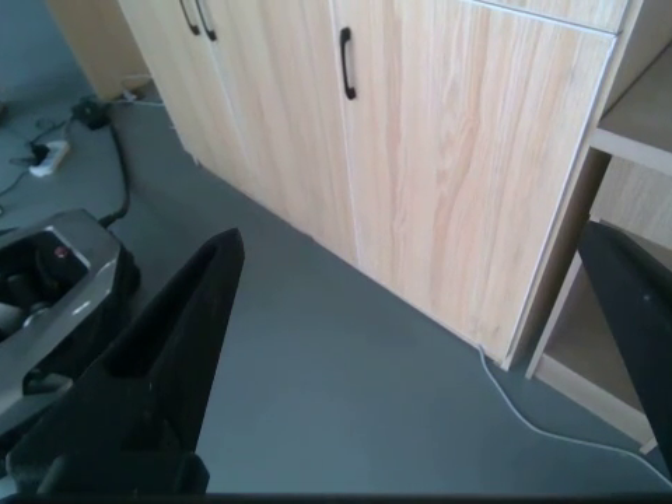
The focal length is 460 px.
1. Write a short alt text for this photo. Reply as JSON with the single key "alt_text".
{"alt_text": "View between two black gripper fingers of a light wood cabinet standing on a grey floor, with cables nearby"}
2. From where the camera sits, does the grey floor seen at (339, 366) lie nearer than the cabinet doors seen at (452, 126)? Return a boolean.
False
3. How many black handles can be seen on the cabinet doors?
Three
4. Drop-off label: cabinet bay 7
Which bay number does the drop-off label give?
Bay 7
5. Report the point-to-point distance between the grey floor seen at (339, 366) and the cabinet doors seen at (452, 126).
58.0 centimetres
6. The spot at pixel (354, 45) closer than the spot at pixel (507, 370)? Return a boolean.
True
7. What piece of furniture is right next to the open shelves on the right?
A wooden cabinet
